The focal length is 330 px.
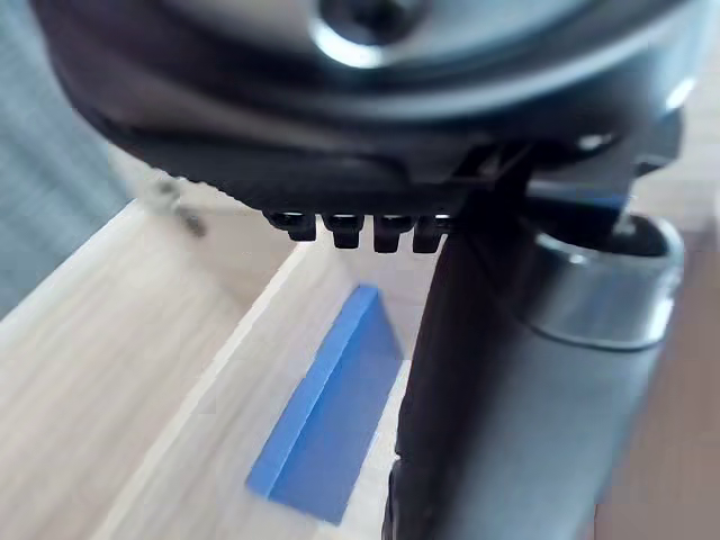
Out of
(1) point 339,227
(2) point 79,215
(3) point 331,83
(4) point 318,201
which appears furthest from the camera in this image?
(2) point 79,215

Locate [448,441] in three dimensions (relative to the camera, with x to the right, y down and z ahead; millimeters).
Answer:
(13, 27, 59)

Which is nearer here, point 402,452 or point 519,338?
point 519,338

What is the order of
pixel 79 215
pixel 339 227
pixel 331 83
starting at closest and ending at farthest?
1. pixel 331 83
2. pixel 339 227
3. pixel 79 215

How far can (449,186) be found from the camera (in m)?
0.051

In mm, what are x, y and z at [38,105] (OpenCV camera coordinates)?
(-492, -270, 481)

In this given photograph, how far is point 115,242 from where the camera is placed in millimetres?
554

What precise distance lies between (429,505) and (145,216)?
678 mm

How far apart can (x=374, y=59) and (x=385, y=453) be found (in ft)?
1.951

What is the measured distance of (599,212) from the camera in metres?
0.046

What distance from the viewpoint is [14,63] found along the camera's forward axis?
446 millimetres

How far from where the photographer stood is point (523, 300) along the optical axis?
47 mm

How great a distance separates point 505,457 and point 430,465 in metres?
0.016

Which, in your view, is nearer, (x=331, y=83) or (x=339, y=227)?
(x=331, y=83)

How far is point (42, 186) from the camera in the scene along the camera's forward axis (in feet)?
1.659

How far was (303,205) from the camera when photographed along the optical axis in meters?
0.072

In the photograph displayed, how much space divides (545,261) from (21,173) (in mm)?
714

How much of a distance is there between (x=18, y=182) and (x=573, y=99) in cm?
71.2

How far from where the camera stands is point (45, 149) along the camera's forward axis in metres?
0.499

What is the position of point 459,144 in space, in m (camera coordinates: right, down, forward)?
(0.011, -0.019, 0.044)

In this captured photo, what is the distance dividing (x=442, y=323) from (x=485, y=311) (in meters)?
0.011

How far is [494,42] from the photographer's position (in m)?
0.037

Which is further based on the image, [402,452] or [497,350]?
[402,452]
